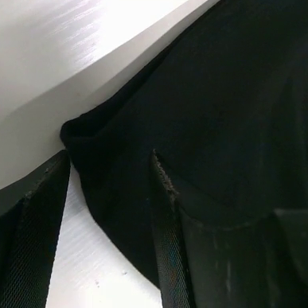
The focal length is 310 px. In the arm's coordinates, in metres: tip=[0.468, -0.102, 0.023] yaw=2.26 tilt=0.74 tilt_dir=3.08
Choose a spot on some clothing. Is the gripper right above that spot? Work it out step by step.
Clothing: pixel (262, 85)
Going straight down, the gripper lands at: (96, 147)
Error right in the picture: about 0.129 m
Error up in the picture: about 0.014 m
Picture right, in the arm's axes = (cos(yaw), sin(yaw)) = (cos(2.26), sin(2.26)) = (-0.636, 0.772)
Picture up, in the arm's axes = (-sin(yaw), cos(yaw)) = (-0.772, -0.636)
Move = error right * picture right + error up * picture up = 0.129 * (-0.636, 0.772) + 0.014 * (-0.772, -0.636) = (-0.093, 0.091) m
Target = tip + move = (0.468, -0.102) + (-0.093, 0.091) = (0.375, -0.011) m
Length of the move = sqrt((-0.093)^2 + 0.091^2) = 0.130 m
Lined up (within 0.02 m)? 0.130 >= 0.02, so no
